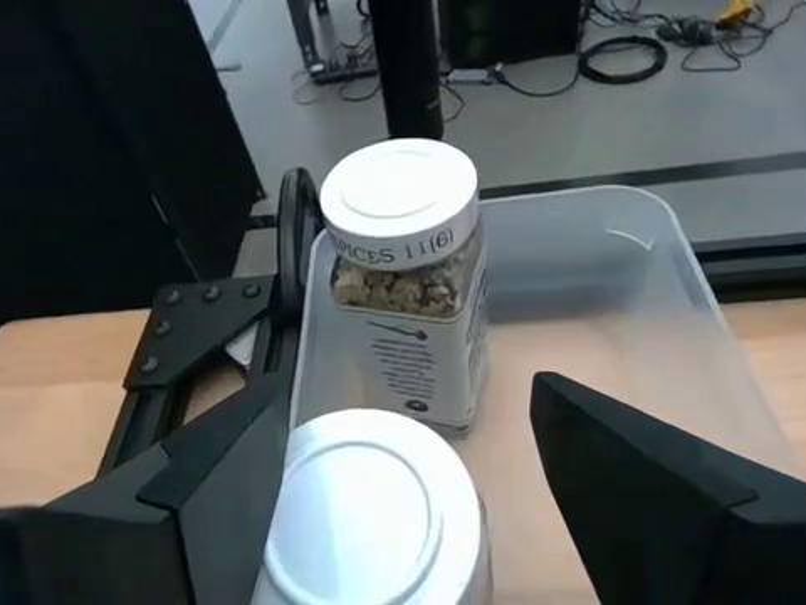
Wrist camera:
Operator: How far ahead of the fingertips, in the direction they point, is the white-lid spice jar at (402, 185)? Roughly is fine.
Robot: Around 6 cm forward.
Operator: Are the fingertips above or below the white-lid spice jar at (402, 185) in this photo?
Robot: In the photo, the fingertips are below the white-lid spice jar at (402, 185).
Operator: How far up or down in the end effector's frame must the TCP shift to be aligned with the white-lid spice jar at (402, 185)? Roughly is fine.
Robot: Move the gripper 4 cm up.
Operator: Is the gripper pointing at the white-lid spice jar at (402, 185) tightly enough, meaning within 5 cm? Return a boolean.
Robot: true
